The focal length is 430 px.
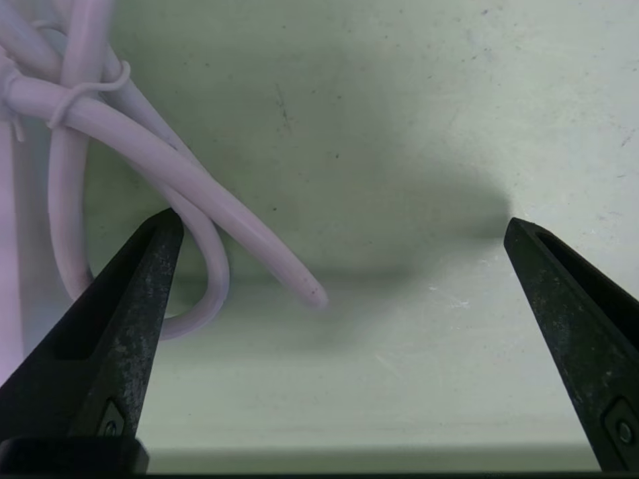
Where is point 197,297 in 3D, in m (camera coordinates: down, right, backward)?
(0.017, -0.037, -0.130)

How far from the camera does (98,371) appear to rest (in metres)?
0.069

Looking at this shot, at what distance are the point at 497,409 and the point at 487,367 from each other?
2.0 cm

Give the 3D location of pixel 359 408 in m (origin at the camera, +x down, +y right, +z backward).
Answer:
(0.059, 0.014, -0.151)

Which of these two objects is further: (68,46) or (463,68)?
(463,68)

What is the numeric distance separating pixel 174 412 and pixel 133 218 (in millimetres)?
70

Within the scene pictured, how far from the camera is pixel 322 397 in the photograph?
14.8 centimetres

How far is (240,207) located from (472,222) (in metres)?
0.076

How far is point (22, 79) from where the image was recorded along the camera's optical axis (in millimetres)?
71

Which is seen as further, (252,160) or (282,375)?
(282,375)

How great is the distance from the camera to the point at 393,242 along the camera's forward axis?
0.429 ft

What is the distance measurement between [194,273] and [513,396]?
11.9 centimetres

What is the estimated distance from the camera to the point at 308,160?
4.73 inches

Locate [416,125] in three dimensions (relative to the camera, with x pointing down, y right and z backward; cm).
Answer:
(-3.1, 2.7, -11.9)

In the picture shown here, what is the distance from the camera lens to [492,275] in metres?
0.137

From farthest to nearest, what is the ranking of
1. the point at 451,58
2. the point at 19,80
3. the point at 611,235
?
the point at 611,235 → the point at 451,58 → the point at 19,80

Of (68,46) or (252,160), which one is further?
(252,160)

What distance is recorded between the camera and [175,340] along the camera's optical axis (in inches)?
5.36

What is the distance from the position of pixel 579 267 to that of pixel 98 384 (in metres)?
0.100

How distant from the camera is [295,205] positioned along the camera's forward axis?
0.124 m

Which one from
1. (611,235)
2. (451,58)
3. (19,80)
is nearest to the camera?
(19,80)

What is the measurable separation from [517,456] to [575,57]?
13.8cm

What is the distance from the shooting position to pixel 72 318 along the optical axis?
0.261 ft
